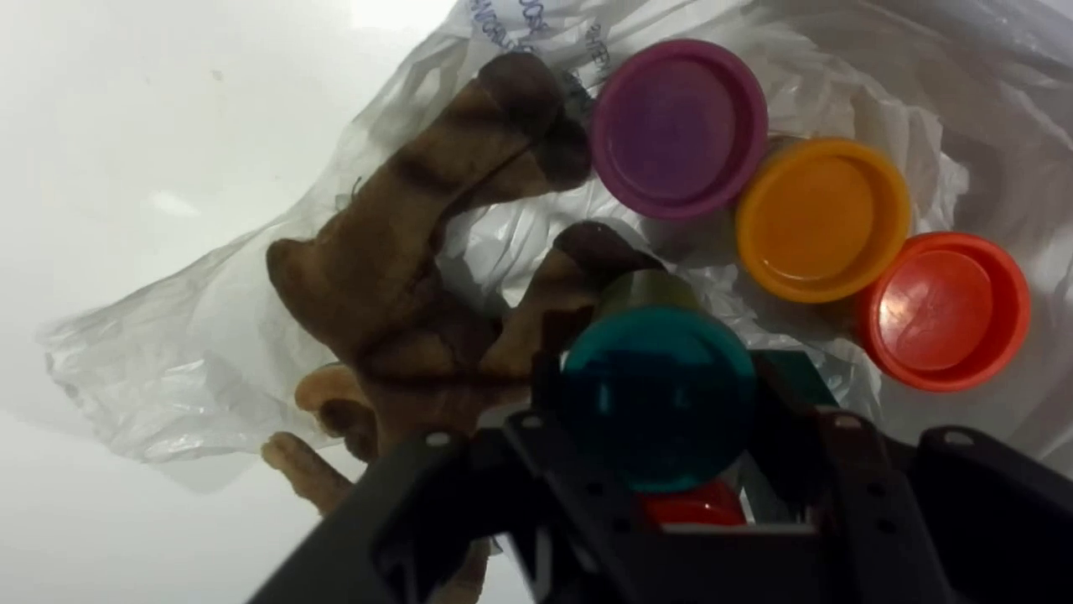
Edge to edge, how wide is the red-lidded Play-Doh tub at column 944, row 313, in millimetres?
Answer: ~51mm
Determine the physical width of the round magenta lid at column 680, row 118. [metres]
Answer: ~0.050m
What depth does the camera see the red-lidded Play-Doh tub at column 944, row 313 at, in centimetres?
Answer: ~20.0cm
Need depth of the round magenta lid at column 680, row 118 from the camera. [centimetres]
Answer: ~18.1cm
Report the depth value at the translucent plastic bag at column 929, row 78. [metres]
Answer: ~0.191m
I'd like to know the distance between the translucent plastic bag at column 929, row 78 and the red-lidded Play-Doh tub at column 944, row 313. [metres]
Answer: ~0.074m
